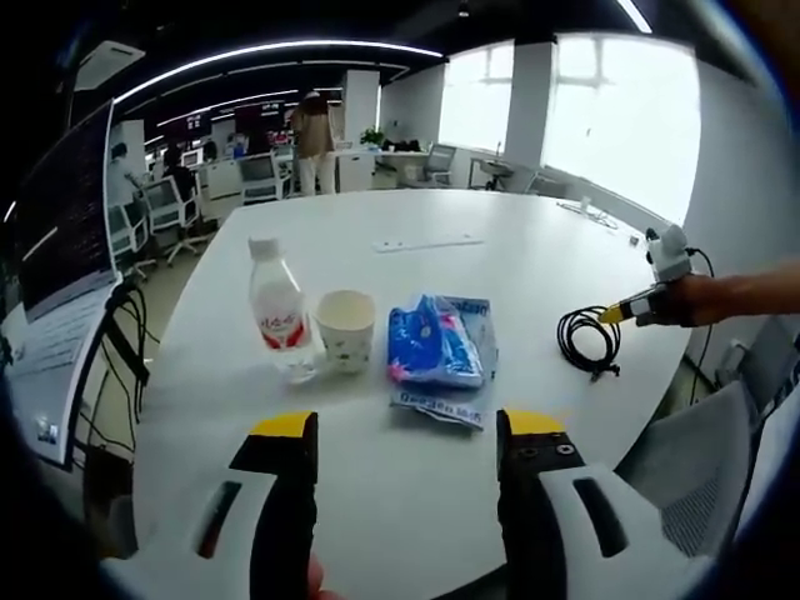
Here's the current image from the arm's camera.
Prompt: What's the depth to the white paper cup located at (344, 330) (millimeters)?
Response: 251 millimeters

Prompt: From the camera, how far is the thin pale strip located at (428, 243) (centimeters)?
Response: 62.3 centimeters

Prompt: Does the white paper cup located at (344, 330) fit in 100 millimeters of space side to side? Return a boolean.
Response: true

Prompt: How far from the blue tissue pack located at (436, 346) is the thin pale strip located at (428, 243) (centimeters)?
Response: 38.4 centimeters

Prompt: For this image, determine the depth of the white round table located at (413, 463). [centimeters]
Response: 21.3 centimeters

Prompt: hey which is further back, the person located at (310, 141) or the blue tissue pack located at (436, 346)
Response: the person

